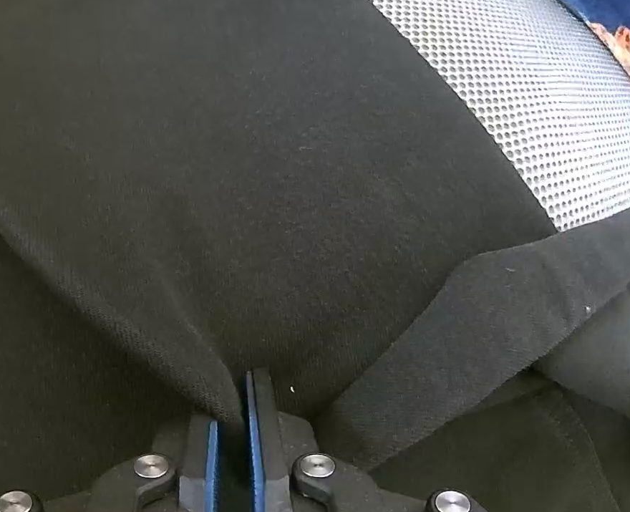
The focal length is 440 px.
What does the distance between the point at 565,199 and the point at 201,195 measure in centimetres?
17.7

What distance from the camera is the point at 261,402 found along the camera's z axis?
10.4 cm

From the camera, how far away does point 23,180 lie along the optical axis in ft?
0.39

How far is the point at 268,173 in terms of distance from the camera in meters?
0.14

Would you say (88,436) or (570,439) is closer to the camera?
(88,436)

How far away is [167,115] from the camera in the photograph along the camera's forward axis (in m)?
0.14

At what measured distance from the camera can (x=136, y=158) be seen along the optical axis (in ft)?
0.43

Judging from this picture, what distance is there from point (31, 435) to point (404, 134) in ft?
0.55

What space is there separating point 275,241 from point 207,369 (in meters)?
0.04

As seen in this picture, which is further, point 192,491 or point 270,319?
point 270,319

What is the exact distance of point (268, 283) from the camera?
13.3cm

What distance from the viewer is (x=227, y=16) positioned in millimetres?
163

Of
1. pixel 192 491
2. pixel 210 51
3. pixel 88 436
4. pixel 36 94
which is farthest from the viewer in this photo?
pixel 210 51

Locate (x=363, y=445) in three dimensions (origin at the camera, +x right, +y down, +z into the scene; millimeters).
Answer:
(16, 55, 120)

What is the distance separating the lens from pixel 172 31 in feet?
0.51

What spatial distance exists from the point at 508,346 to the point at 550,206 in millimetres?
92

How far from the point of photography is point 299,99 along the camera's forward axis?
158 mm

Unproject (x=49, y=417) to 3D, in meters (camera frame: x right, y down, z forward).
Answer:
(-0.075, 0.047, 0.104)

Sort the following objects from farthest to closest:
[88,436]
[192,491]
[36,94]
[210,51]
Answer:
[210,51], [36,94], [88,436], [192,491]

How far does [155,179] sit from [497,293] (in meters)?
0.12

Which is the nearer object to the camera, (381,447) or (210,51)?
(381,447)

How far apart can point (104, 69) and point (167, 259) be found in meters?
0.08

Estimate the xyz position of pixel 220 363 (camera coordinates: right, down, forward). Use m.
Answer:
(-0.026, 0.030, 0.119)
